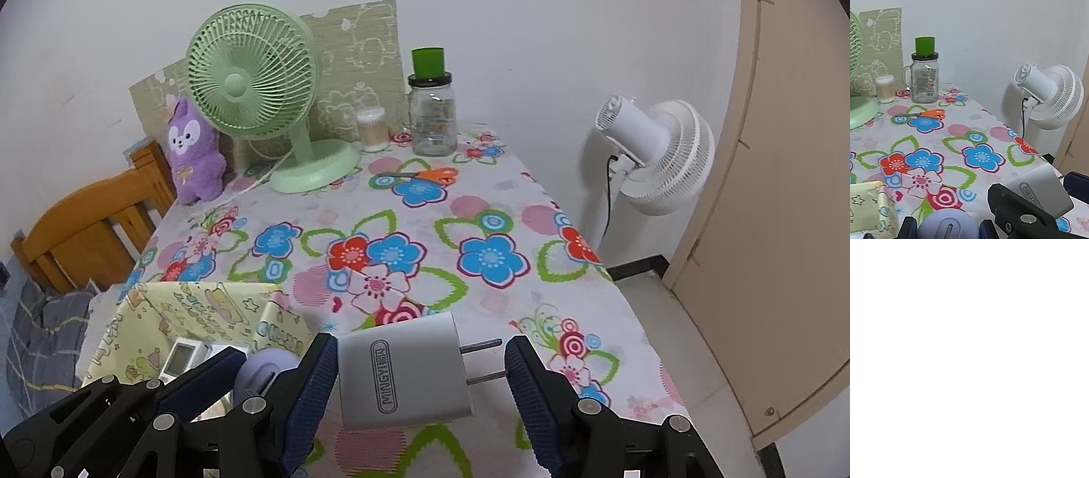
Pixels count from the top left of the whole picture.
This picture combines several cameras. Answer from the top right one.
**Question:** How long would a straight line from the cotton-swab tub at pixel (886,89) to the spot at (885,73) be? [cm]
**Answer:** 8.6

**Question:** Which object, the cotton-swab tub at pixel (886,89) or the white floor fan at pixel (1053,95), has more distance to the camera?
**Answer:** white floor fan

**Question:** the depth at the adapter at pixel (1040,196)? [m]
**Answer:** 0.120

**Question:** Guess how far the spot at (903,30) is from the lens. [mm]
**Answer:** 577

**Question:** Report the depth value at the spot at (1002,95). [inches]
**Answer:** 36.2

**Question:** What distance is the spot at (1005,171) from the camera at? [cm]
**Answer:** 36.0

